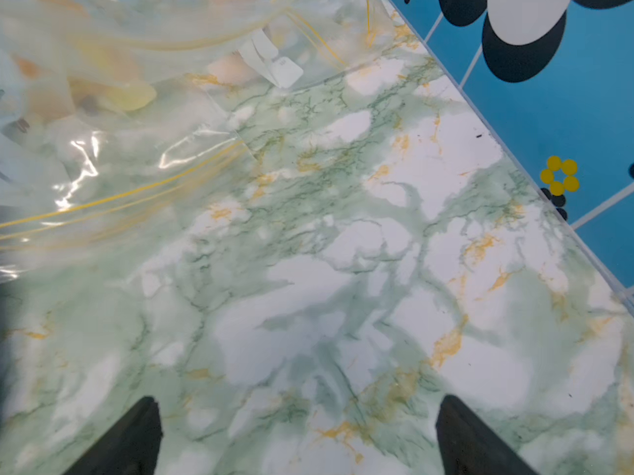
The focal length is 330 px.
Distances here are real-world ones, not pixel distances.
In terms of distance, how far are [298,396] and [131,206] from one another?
15.8 centimetres

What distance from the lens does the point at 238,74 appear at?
0.28m

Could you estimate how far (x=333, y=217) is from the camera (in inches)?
9.06

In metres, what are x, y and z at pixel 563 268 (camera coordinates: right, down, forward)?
(0.161, 0.019, 0.233)

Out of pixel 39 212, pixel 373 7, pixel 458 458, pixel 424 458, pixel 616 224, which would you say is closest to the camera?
pixel 458 458

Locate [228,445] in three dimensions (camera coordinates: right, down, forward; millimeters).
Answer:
(-45, 98, 166)

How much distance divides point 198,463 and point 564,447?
18.8 centimetres

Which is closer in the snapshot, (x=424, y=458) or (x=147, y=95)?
(x=424, y=458)

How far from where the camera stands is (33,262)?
19.0 centimetres

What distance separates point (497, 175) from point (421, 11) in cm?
23.2

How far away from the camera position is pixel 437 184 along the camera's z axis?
0.828 feet

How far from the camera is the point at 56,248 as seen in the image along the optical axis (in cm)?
19.6

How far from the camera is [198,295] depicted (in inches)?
7.71

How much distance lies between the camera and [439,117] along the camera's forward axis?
0.28 m

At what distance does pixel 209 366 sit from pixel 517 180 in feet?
0.82

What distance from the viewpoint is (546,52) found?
0.914 ft

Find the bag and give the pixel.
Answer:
[116, 67]

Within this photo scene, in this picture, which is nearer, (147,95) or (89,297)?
(89,297)
